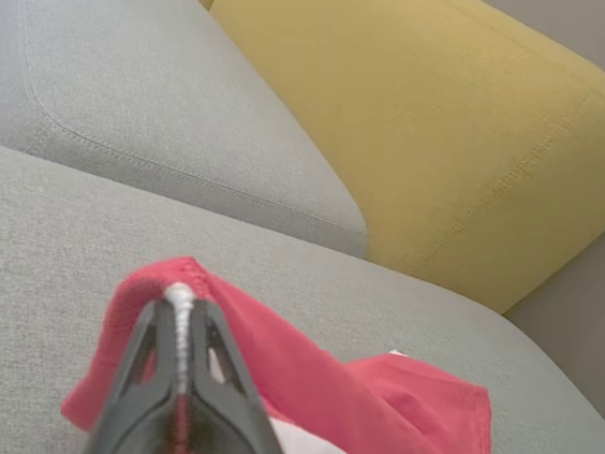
[request] Need to know the nearer one: the yellow backrest seen at (407, 62) or pixel (313, 91).
[reply] the yellow backrest seen at (407, 62)
[request] Which is closer: pixel (419, 88), pixel (121, 127)?
[reply] pixel (121, 127)
[request] Please tell me whether pixel (526, 167) or pixel (158, 149) is farther from the camera.
[reply] pixel (526, 167)
[request] In this picture, how far from the camera is pixel (285, 92)? [centimeters] Round it.
[reply] roughly 118 cm
[request] Pixel (580, 434) is how far from the camera? [centimeters] Round it.
[reply] roughly 58 cm
[request] What distance is there between pixel (526, 167) and the yellow backrest seen at (407, 62)? [centimeters] Round it.
[reply] roughly 29 cm
[request] Estimate how far pixel (121, 127) lies from pixel (419, 88) in the physical scene. [centimeters] Round it.
[reply] roughly 54 cm
